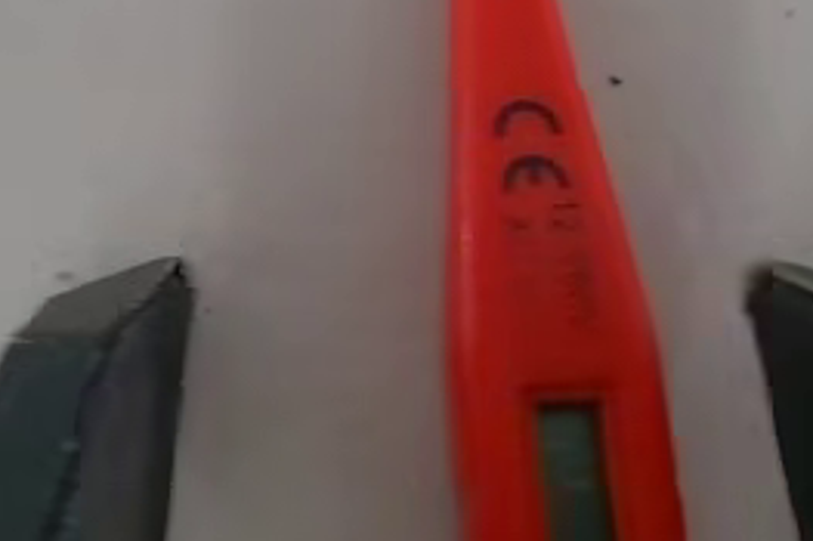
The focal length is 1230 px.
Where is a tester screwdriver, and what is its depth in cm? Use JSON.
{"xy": [561, 425], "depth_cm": 9.3}
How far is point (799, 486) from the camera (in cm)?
9.8
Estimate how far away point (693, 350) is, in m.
0.103
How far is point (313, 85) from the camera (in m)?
0.107
